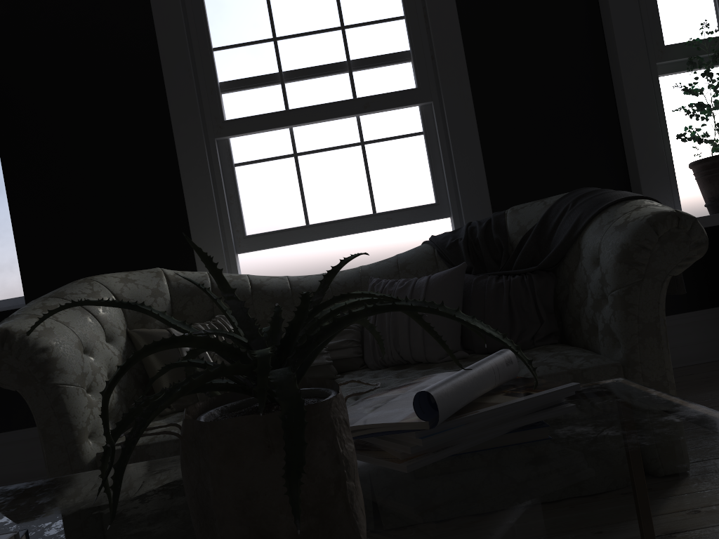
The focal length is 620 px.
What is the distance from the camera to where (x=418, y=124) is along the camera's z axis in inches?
155

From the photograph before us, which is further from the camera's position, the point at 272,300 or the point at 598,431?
the point at 272,300

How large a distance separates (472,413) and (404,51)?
11.0 feet

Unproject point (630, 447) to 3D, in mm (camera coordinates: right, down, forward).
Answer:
(398, 243, 912)

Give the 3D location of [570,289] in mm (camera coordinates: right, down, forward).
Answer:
(945, 34, 2789)

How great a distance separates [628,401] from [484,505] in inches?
20.4

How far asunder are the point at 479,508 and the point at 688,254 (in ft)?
6.14

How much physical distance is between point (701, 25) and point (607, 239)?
2340 millimetres

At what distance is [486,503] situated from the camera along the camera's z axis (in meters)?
0.80

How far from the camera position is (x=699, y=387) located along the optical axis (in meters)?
3.35

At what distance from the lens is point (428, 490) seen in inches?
34.7

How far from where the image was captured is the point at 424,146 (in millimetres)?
3926

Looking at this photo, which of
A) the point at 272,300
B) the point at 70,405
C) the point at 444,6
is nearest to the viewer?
the point at 70,405

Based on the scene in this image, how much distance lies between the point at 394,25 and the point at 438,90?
1.60 feet

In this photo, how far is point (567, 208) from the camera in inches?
113

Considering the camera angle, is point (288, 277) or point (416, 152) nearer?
point (288, 277)

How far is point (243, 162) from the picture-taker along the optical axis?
391 centimetres

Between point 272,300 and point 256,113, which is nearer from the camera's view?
point 272,300

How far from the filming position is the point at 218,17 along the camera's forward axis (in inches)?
152

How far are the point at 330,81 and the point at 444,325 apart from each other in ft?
6.11

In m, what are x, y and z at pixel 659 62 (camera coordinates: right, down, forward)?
(1.86, -1.36, 3.86)

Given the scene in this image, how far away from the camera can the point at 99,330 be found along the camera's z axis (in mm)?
2716

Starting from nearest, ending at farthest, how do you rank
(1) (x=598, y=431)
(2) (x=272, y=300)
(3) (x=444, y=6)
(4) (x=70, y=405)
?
1. (1) (x=598, y=431)
2. (4) (x=70, y=405)
3. (2) (x=272, y=300)
4. (3) (x=444, y=6)
